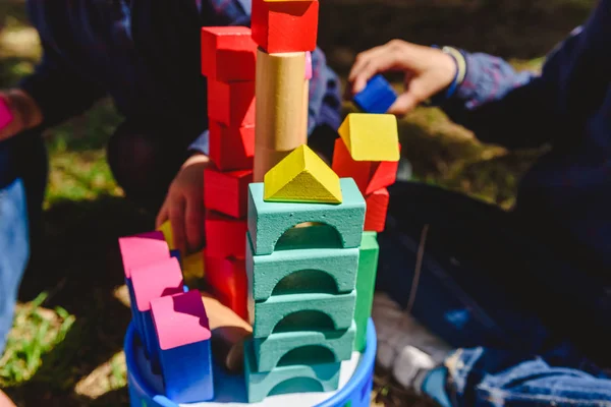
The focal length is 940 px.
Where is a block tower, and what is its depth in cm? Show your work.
Position in the image: (229, 159)
Endpoints: (227, 305), (229, 26)
Apparent size = sqrt((229 - 227)^2 + (305 - 26)^2) = 279 px
Real size ≈ 16.2 cm
Distance = focal length * real size / apparent size = 940 * 16.2 / 279 = 54.6 cm
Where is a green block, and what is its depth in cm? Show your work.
Position in the image: (366, 286)
Endpoints: (358, 351), (371, 232)
Apparent size = sqrt((371 - 358)^2 + (351 - 232)^2) = 120 px
Real size ≈ 7.1 cm
Distance = focal length * real size / apparent size = 940 * 7.1 / 120 = 55.6 cm
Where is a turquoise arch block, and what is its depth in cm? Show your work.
Position in the image: (303, 213)
Endpoints: (248, 221), (364, 212)
Apparent size = sqrt((364 - 248)^2 + (221 - 212)^2) = 116 px
Real size ≈ 6.0 cm
Distance = focal length * real size / apparent size = 940 * 6.0 / 116 = 48.6 cm
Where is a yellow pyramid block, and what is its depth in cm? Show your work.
Position in the image: (301, 179)
Endpoints: (264, 178), (338, 181)
Apparent size = sqrt((338 - 264)^2 + (181 - 178)^2) = 74 px
Real size ≈ 3.8 cm
Distance = focal length * real size / apparent size = 940 * 3.8 / 74 = 48.3 cm
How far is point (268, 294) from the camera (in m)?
0.503
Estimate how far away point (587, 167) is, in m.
0.700
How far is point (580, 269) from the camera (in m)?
0.709
